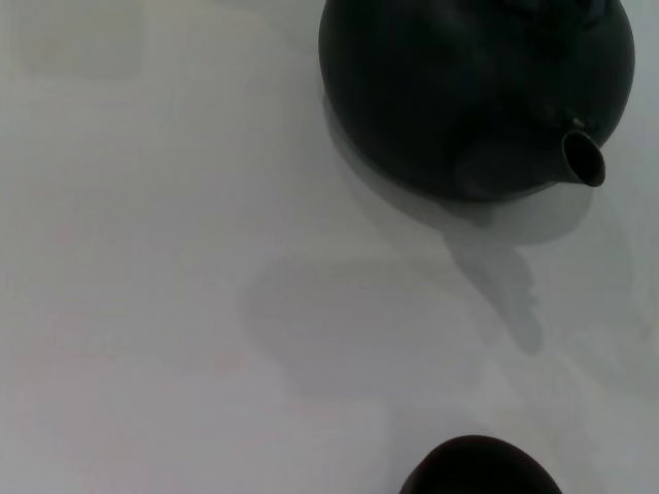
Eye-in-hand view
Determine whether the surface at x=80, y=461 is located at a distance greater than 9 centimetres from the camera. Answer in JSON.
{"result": true}

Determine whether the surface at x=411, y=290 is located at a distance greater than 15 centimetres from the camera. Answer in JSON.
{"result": true}

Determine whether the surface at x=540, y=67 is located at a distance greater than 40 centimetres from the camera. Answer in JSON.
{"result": false}

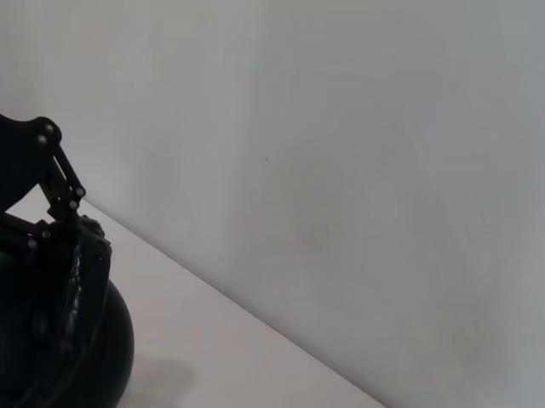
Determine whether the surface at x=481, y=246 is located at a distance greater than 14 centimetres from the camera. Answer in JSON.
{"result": true}

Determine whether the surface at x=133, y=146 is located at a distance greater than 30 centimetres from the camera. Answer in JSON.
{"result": true}

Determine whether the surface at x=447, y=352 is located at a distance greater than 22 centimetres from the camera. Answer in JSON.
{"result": true}

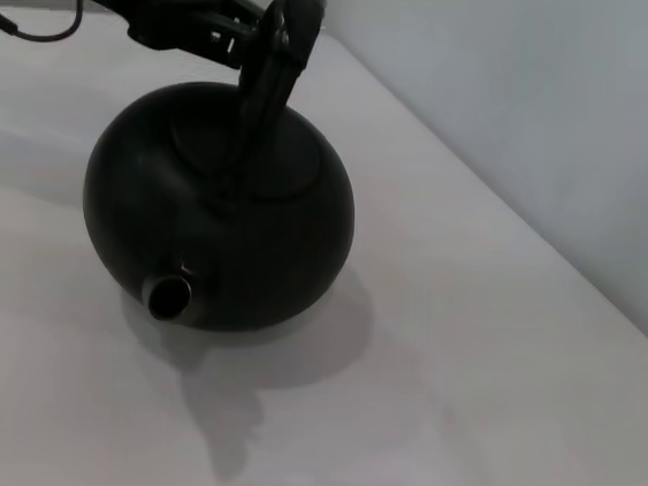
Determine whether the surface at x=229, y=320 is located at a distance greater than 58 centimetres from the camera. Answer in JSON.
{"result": false}

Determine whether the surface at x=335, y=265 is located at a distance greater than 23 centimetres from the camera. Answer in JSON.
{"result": true}

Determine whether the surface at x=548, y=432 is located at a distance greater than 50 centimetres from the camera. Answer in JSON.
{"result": false}

